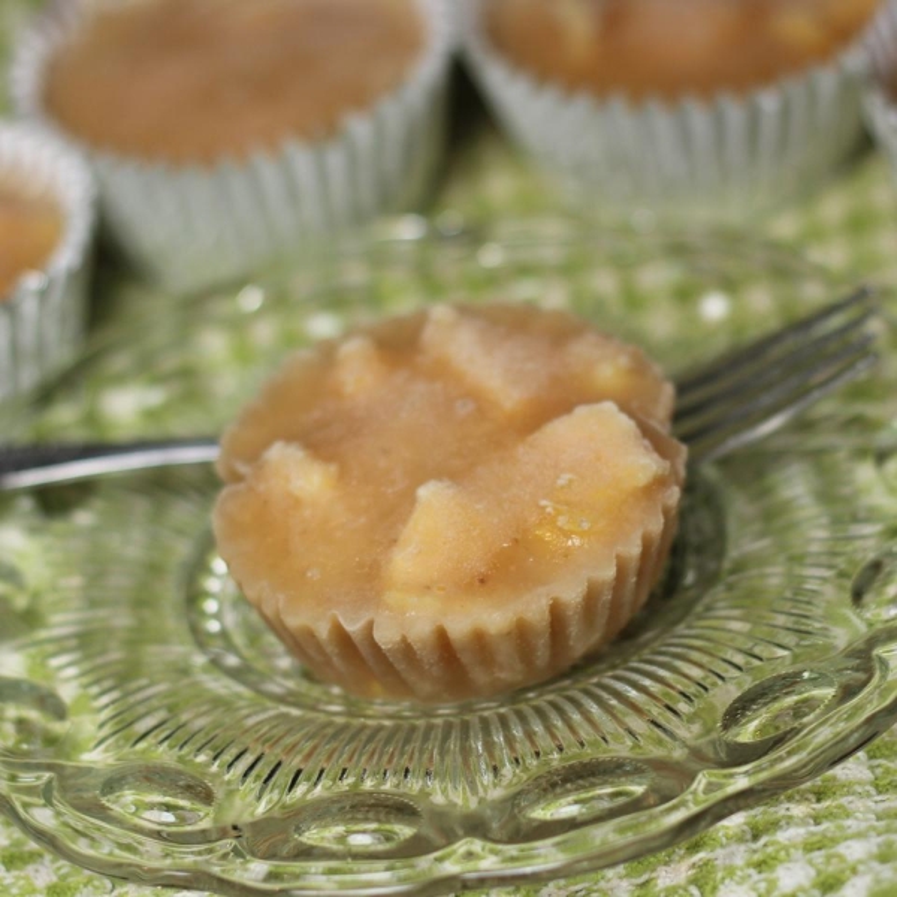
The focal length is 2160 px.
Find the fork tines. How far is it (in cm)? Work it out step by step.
Location: (775, 377)
Endpoints: (677, 437), (875, 314)
Size in the image = sqrt((875 - 677)**2 + (437 - 314)**2) = 233 px
Real size ~ 3.5 cm
Depth = focal length * real size / size in the image = 2160 * 3.5 / 233 = 32.4 cm
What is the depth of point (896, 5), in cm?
38.7
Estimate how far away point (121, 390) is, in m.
0.35
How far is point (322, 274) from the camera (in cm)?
36.7
